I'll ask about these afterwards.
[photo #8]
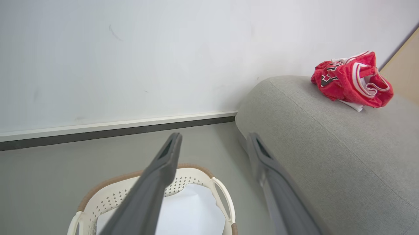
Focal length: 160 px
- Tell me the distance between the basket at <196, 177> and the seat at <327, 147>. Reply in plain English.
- Roughly 34.2cm in a straight line.
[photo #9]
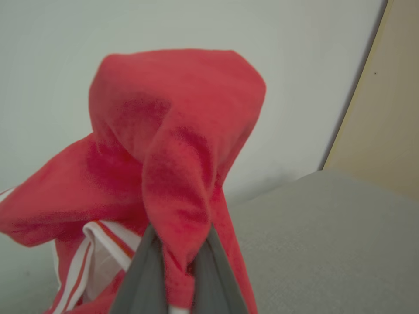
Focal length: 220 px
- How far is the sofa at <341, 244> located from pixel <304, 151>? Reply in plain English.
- Straight line: 52.0cm.
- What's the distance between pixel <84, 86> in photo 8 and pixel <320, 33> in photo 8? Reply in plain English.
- Somewhere around 92.1cm.
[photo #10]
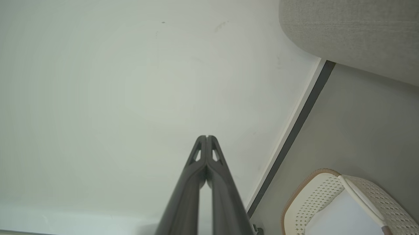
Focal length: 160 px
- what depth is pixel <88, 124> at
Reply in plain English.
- Around 60.3cm.
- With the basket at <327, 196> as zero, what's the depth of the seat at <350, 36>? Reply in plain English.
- Estimated -27.3cm.
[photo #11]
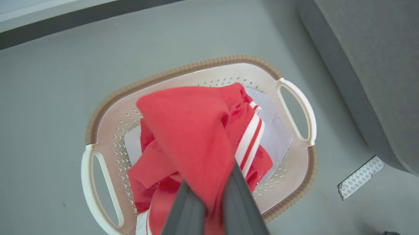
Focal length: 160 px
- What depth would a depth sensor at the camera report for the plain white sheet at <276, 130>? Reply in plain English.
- Approximately 28.9cm.
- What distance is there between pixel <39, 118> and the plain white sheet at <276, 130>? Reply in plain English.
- About 47.3cm.
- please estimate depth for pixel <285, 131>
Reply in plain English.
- Approximately 27.4cm.
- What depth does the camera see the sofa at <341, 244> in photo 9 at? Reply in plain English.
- That's 31.9cm.
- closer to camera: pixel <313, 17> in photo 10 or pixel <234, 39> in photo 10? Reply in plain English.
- Pixel <313, 17> in photo 10 is closest.
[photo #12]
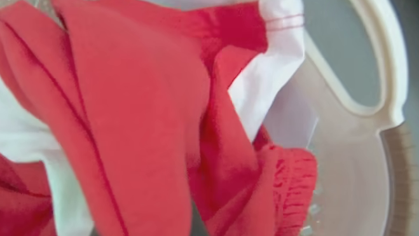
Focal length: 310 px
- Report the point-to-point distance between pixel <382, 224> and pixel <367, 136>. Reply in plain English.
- Somewhere around 4.2cm.
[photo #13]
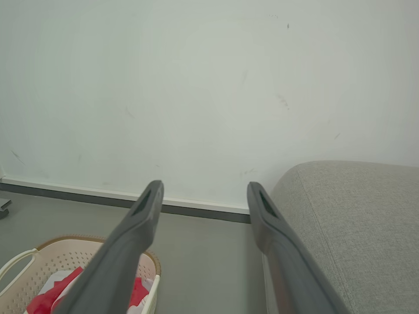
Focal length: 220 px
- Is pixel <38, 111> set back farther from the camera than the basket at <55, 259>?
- Yes
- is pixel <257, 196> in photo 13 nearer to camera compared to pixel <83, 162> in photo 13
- Yes
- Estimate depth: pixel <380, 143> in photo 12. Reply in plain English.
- About 16.6cm from the camera.
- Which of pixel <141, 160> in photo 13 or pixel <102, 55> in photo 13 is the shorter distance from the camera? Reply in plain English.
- Pixel <102, 55> in photo 13 sits closer.
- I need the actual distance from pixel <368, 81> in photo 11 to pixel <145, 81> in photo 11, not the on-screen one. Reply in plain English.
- 43.3cm or so.
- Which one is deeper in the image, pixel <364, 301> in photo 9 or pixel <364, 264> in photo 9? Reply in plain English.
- Pixel <364, 264> in photo 9 sits farther back.
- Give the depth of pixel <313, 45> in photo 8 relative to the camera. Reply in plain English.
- Depth: 71.1cm.
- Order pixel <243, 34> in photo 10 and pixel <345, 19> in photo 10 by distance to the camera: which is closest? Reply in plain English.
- The closer one is pixel <345, 19> in photo 10.
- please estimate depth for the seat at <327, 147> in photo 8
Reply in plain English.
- The depth is 38.4cm.
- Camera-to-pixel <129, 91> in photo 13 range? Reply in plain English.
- It's 58.9cm away.
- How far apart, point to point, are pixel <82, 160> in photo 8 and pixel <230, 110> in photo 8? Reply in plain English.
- 61.6cm
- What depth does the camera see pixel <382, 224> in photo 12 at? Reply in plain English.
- Pixel <382, 224> in photo 12 sits about 15.8cm away.
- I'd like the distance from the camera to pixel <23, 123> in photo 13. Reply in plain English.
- About 68.0cm.
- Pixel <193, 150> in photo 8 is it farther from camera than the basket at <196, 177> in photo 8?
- Yes
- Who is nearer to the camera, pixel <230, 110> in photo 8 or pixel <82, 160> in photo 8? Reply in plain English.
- Pixel <82, 160> in photo 8 is nearer the lens.
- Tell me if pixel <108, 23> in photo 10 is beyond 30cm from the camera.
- Yes
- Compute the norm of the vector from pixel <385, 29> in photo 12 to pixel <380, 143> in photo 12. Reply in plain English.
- About 5.3cm apart.
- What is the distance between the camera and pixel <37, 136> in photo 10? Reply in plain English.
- The depth is 61.5cm.
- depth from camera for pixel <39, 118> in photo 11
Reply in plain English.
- Roughly 31.0cm.
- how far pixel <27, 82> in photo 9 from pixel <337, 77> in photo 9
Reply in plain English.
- Around 79.1cm, point to point.
